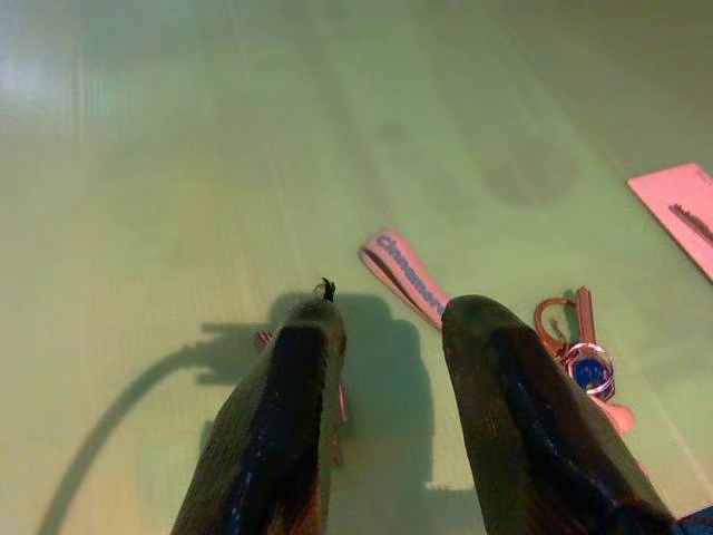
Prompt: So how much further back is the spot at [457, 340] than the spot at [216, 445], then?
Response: 2.8 cm

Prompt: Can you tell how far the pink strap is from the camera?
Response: 19.1 cm

